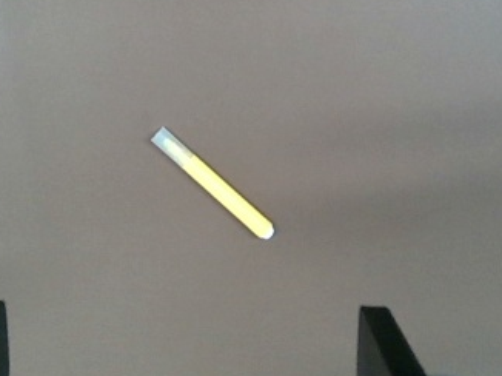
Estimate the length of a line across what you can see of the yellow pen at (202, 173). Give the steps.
Real size ≈ 13.5 cm
Endpoints: (157, 133), (272, 237)
Apparent size = √((272 − 157)² + (237 − 133)²) = 155 px
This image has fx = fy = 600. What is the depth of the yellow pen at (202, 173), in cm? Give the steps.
Depth = focal length × real size / apparent size = 600 × 13.5 / 155 = 52.3 cm
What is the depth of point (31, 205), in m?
0.503
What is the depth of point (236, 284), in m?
0.527
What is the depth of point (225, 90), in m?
0.507
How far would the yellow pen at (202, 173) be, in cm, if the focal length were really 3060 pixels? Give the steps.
Depth = focal length × real size / apparent size = 3060 × 13.5 / 155 = 266.5 cm
